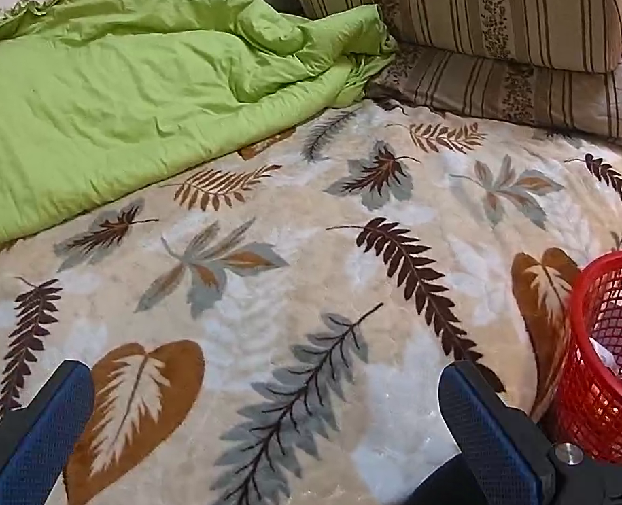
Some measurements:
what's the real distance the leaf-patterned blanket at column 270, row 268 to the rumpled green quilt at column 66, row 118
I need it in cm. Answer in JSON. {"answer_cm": 48.4}
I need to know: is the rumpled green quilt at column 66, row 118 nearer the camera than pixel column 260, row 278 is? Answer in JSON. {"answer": false}
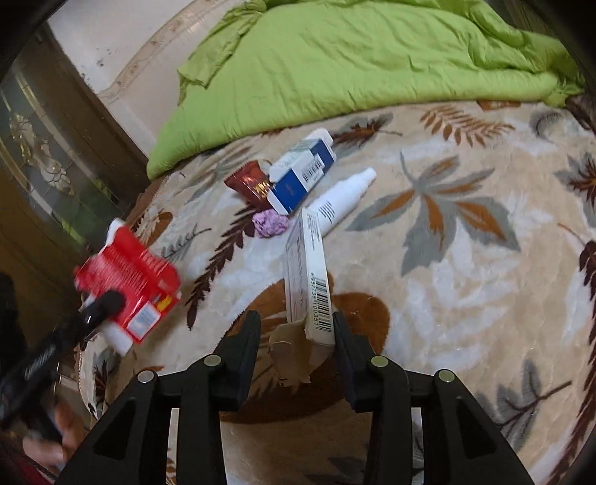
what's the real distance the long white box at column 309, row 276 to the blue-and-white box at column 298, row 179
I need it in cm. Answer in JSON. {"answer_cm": 14.4}
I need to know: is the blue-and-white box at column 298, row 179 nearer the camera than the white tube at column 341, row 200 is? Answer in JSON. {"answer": false}
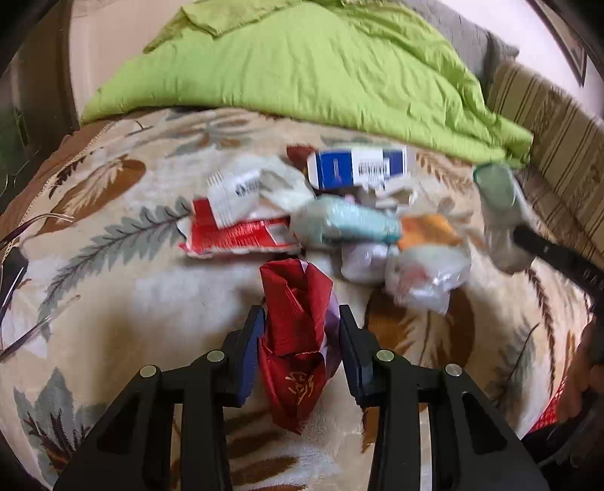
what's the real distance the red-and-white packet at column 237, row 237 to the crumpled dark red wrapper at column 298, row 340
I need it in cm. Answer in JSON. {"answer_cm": 9.7}
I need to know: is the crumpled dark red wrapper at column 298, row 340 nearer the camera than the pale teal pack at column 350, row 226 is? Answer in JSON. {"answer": true}
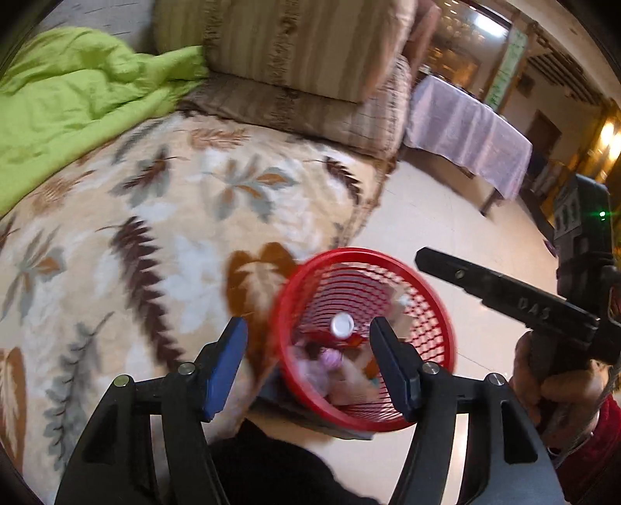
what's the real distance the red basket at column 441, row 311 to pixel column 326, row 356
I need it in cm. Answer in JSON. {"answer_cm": 15.6}
